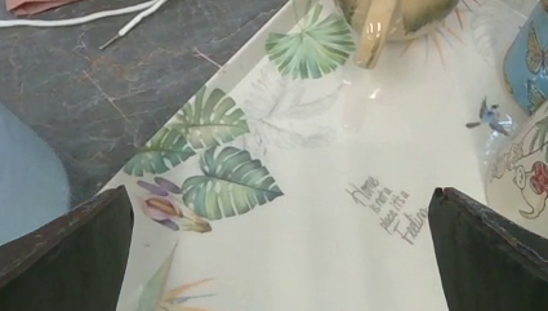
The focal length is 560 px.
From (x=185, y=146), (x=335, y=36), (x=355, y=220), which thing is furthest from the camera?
(x=335, y=36)

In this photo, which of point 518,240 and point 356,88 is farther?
point 356,88

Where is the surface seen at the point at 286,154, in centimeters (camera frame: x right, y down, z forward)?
(0.9, -0.1, 40.2)

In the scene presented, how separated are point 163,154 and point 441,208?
29.1 cm

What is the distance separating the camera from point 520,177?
331 mm

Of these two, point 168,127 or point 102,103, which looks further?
point 102,103

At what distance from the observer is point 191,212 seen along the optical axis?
0.390 metres

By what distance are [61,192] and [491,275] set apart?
0.829ft

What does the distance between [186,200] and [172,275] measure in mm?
52

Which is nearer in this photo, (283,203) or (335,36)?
(283,203)

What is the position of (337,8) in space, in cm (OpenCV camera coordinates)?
(4.7, -11.1, 41.5)

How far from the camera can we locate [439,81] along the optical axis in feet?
1.381

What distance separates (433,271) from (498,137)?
0.112 m

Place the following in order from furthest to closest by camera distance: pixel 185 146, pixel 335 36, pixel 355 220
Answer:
pixel 335 36 > pixel 185 146 > pixel 355 220

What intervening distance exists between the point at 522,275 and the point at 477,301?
25 millimetres

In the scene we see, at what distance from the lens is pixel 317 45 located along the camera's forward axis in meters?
0.436

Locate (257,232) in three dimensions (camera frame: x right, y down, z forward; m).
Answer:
(-0.011, 0.052, 0.382)

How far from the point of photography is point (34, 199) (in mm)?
278

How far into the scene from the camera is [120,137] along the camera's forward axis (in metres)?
0.419

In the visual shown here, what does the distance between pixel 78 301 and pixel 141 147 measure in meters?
0.312

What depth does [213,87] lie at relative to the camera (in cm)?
41.4

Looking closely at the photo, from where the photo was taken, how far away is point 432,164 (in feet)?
1.298

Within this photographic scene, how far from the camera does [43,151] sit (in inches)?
11.69
